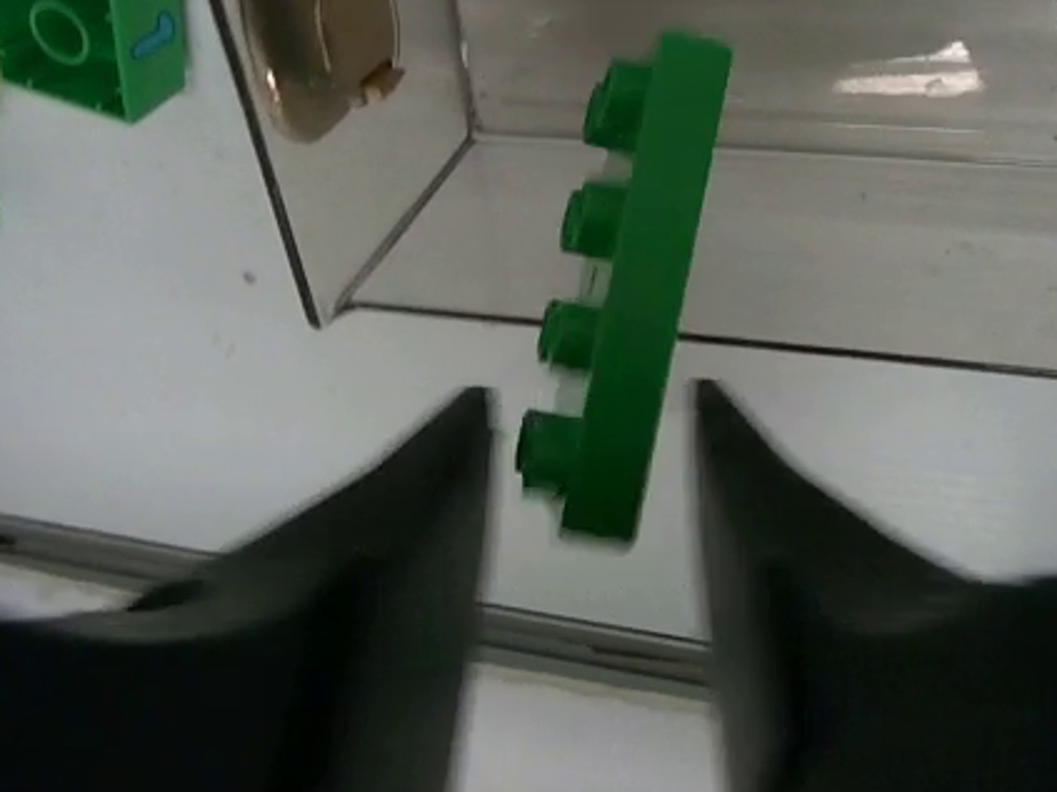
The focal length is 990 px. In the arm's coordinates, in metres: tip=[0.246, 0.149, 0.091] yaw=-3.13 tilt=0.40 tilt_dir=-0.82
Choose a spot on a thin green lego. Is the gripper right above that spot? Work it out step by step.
Thin green lego: pixel (628, 283)
Going straight down, the gripper lands at: (692, 188)
Error right in the picture ≈ 0.011 m, ignoring height (the point only appears left of the landing spot because of the viewpoint)
Error up in the picture ≈ 0.037 m, ignoring height (the point only appears below the landing spot because of the viewpoint)
Picture right, in the arm's axes = (cos(yaw), sin(yaw)) = (cos(-3.13), sin(-3.13)) = (-1.000, -0.012)
Picture up, in the arm's axes = (-sin(yaw), cos(yaw)) = (0.012, -1.000)
Move = error right × picture right + error up × picture up = 0.011 × (-1.000, -0.012) + 0.037 × (0.012, -1.000) = (-0.011, -0.037) m
New position = tip + move = (0.246, 0.149) + (-0.011, -0.037) = (0.235, 0.112) m
Distance to move = √((-0.011)² + (-0.037)²) = 0.039 m
Lined up (within 0.02 m)? 0.039 ≥ 0.02, so no
